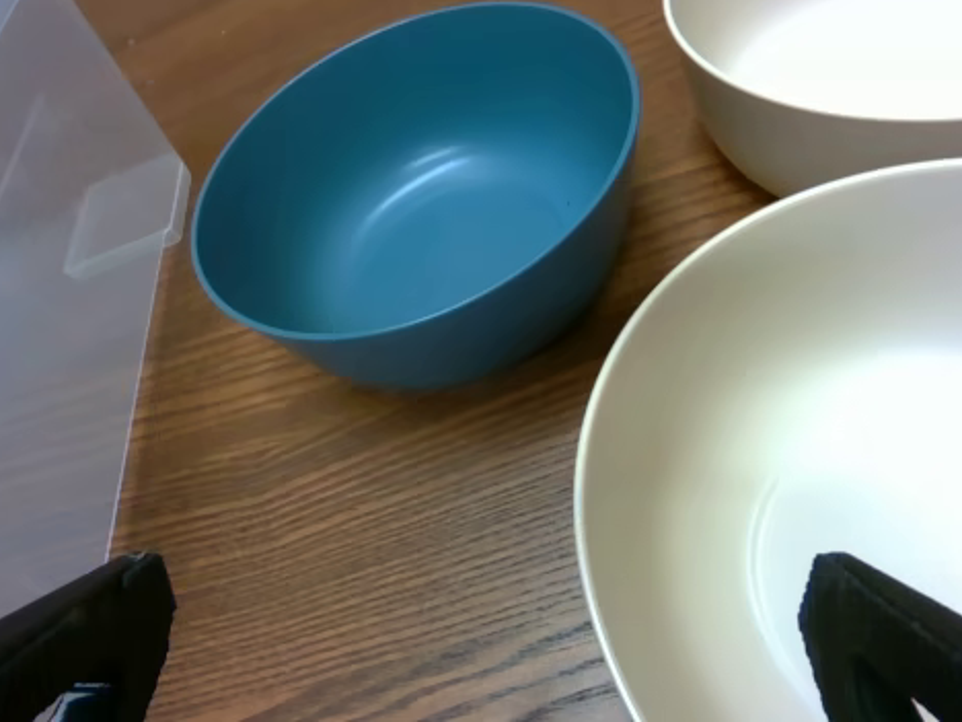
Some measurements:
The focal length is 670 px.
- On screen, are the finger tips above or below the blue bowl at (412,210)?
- Below
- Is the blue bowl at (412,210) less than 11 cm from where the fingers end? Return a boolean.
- False
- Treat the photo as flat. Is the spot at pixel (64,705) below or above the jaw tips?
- Below
